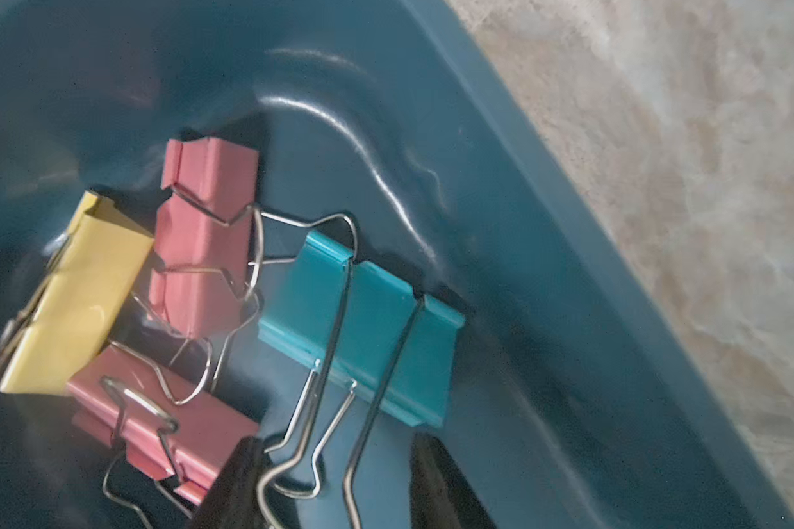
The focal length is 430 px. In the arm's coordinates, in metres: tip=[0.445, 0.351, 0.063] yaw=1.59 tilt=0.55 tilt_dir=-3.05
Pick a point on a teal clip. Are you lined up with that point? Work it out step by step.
Teal clip: pixel (360, 327)
Spot straight below the gripper: (345, 397)
Offset right in the image ≈ 0.004 m
Offset up in the image ≈ 0.022 m
Image right, in the arm's axes = (cos(yaw), sin(yaw)) = (cos(1.59), sin(1.59)) = (-0.019, 1.000)
Image up, in the arm's axes = (-sin(yaw), cos(yaw)) = (-1.000, -0.019)
Move = offset right * image right + offset up * image up = 0.004 * (-0.019, 1.000) + 0.022 * (-1.000, -0.019) = (-0.022, 0.004) m
Goal = tip + move = (0.445, 0.351) + (-0.022, 0.004) = (0.423, 0.355) m
Length of the move = sqrt((-0.022)^2 + 0.004^2) = 0.022 m
Lined up (within 0.02 m)? 0.022 >= 0.02, so no
